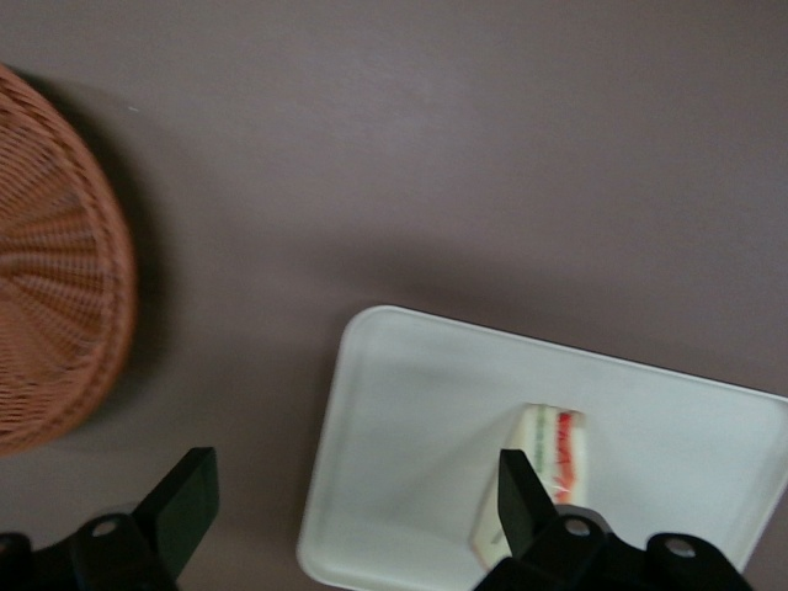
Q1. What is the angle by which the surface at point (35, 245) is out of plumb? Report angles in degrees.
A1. 87°.

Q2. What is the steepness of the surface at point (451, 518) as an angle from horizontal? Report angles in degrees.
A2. 0°.

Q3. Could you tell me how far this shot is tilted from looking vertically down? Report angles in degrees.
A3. 14°.

